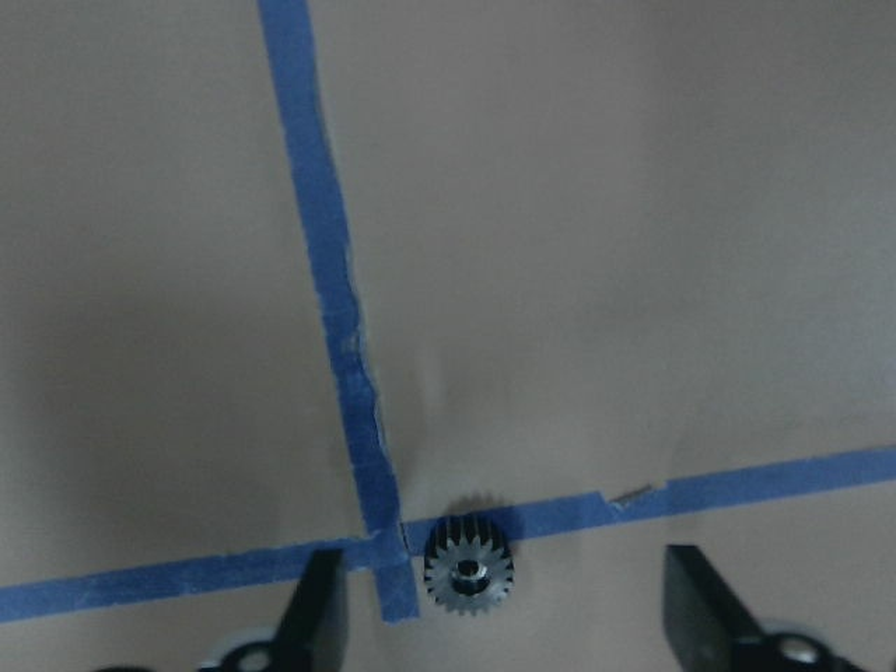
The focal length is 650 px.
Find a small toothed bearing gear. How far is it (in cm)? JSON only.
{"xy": [468, 563], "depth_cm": 16.0}
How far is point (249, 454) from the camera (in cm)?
15.7
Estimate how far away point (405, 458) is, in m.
0.159
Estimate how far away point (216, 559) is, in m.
0.164
